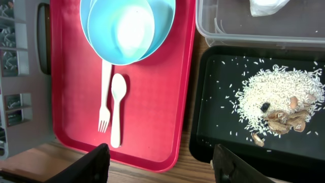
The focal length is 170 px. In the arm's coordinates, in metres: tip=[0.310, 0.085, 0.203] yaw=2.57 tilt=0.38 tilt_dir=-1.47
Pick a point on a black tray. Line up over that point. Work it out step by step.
Black tray: at (223, 126)
Where the gripper would land: (190, 95)
Error right in the image ≈ 0.059 m
Error up in the image ≈ -0.053 m
Image right, in the arm's axes = (cos(yaw), sin(yaw)) = (cos(2.57), sin(2.57)) = (-0.841, 0.541)
Image up, in the arm's axes = (-sin(yaw), cos(yaw)) = (-0.541, -0.841)
Move = error right · image right + error up · image up = 0.059 · (-0.841, 0.541) + (-0.053) · (-0.541, -0.841) = (-0.021, 0.076) m
New position = tip + move = (0.310, 0.085) + (-0.021, 0.076) = (0.289, 0.161) m
Distance to move = √((-0.021)² + 0.076²) = 0.079 m
Already lined up (within 0.02 m)? 0.079 ≥ 0.02, so no
